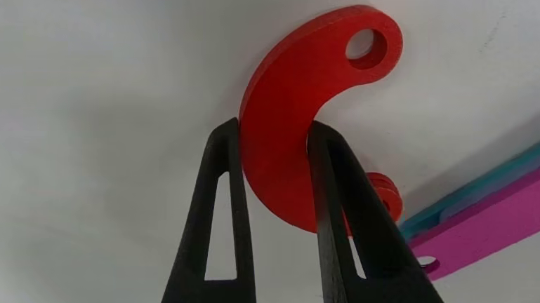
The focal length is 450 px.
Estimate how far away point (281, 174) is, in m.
0.133
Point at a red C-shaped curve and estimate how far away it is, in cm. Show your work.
Position in the image: (290, 110)
Endpoints: (261, 200), (355, 5)
Apparent size = √((355 - 261)² + (200 - 5)²) = 216 px
Physical size ≈ 6.1 cm
Distance from the camera = focal length · physical size / apparent size = 450 · 6.1 / 216 = 12.7 cm
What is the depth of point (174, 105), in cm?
14.0
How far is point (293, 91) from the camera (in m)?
0.121
